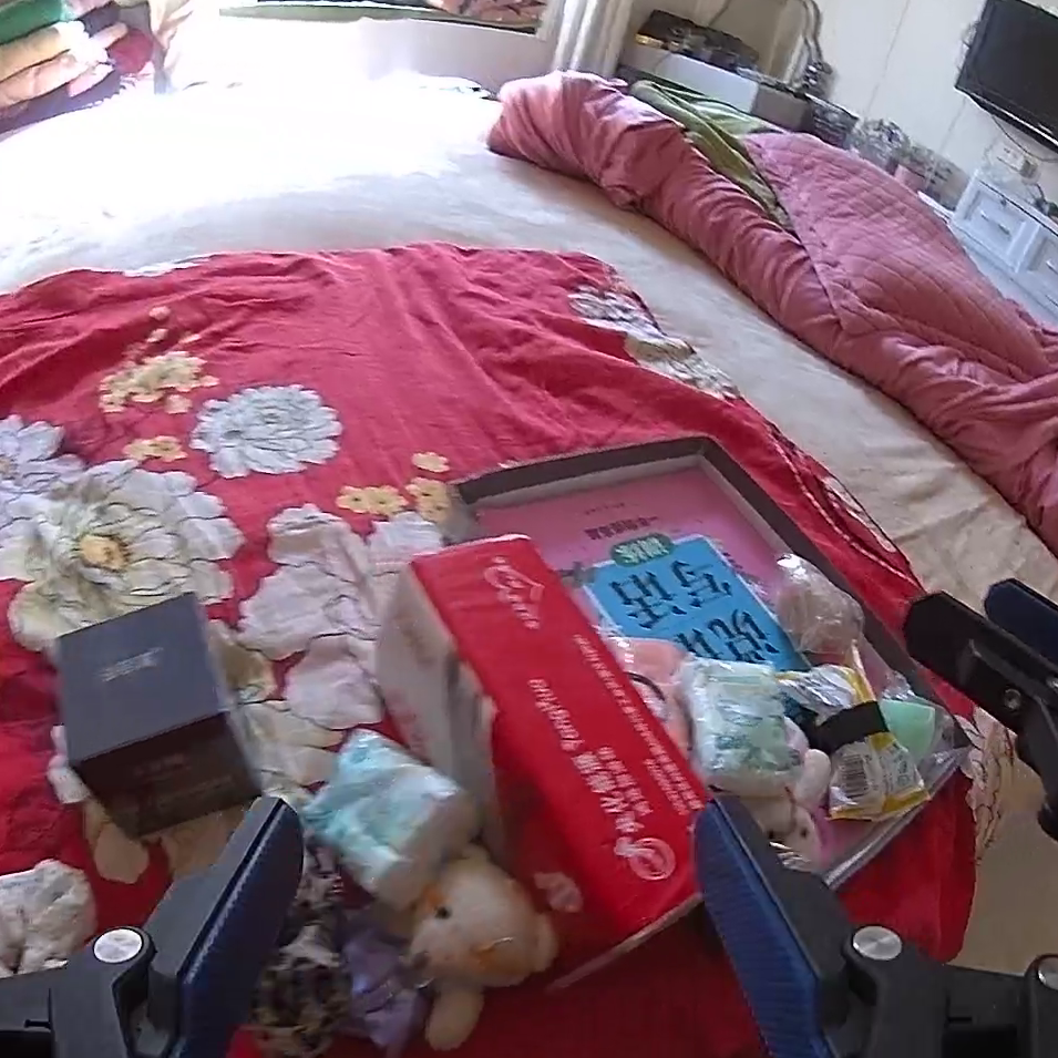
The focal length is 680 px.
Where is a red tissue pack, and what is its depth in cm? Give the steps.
Pixel: (506, 691)
Endpoints: (467, 789), (633, 684)
Apparent span = sqrt((633 - 467)**2 + (789 - 684)**2) = 196 px
True span ~ 8.0 cm
Distance = focal length * true span / apparent span = 680 * 8.0 / 196 = 27.8 cm
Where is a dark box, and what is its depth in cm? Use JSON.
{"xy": [150, 716], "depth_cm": 24.6}
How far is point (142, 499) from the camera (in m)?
0.391
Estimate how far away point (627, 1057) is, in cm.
25.7
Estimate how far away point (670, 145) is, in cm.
85.6
